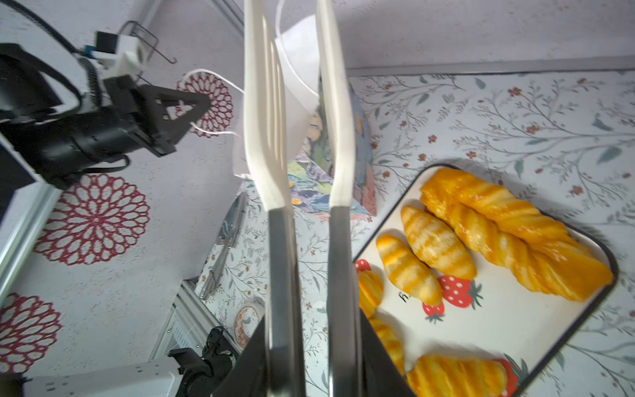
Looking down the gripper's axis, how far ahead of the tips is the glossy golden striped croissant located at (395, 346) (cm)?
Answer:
Around 14.9 centimeters
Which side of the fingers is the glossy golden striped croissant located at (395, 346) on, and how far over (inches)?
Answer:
4.9 inches right
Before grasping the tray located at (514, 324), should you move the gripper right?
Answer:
Yes
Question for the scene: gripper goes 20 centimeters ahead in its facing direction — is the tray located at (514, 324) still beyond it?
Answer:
No
